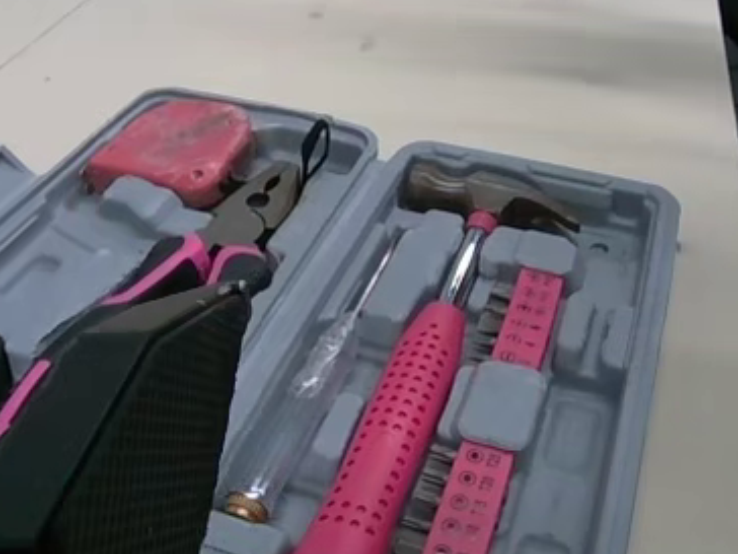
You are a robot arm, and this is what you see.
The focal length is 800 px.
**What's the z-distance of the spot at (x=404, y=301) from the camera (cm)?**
28.0

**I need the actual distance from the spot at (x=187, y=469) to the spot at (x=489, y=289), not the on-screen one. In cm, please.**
21.5

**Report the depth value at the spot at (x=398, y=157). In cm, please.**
33.8

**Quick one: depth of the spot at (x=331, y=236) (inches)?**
12.1

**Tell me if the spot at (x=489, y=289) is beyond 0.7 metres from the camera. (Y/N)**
N.

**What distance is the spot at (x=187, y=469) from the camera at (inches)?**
3.3

